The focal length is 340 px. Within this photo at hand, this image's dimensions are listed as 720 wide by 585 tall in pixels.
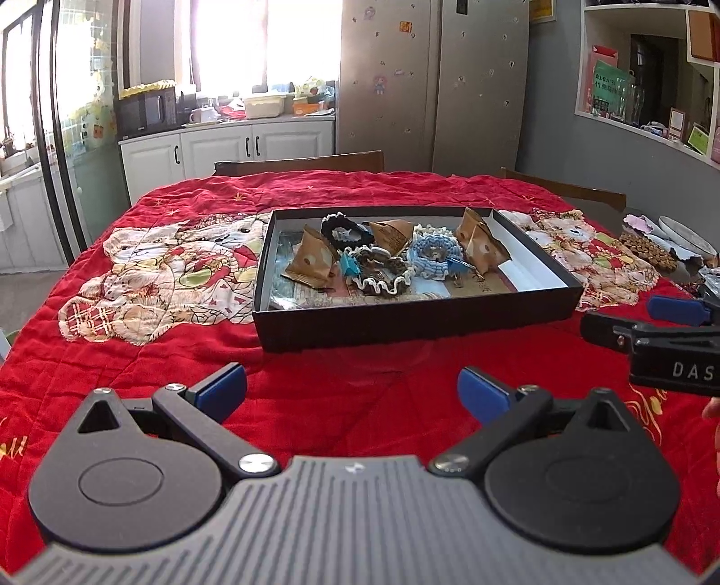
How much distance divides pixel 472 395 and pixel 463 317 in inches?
6.33

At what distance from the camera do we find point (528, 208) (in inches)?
22.83

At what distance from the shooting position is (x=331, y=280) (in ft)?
1.09

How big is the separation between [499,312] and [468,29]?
4.987 feet

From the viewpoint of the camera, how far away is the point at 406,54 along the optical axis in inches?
47.63

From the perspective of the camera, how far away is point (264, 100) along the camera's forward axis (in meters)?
1.70

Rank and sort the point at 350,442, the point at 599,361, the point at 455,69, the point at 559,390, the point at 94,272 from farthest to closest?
the point at 455,69
the point at 94,272
the point at 599,361
the point at 559,390
the point at 350,442

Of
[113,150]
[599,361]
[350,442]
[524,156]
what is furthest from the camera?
[113,150]

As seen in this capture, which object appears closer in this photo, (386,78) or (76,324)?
(76,324)

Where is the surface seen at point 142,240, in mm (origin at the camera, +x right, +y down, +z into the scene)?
(-325, -69, 434)

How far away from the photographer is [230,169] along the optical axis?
80.9 centimetres

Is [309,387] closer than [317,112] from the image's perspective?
Yes

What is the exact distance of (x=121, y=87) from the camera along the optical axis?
1.56 m

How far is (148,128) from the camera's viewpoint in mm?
1580

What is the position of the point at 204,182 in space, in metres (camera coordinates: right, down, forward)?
(-0.319, -0.219, 0.630)

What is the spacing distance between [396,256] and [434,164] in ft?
4.25

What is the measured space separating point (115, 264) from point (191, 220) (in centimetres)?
15.3

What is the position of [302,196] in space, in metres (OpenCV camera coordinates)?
(-0.094, -0.157, 0.571)

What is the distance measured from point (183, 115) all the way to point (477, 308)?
2078 millimetres

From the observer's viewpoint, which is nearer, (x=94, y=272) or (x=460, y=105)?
(x=94, y=272)

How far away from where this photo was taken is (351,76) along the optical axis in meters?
1.26

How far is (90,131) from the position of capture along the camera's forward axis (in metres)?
1.40

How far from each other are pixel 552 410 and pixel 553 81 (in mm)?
1702
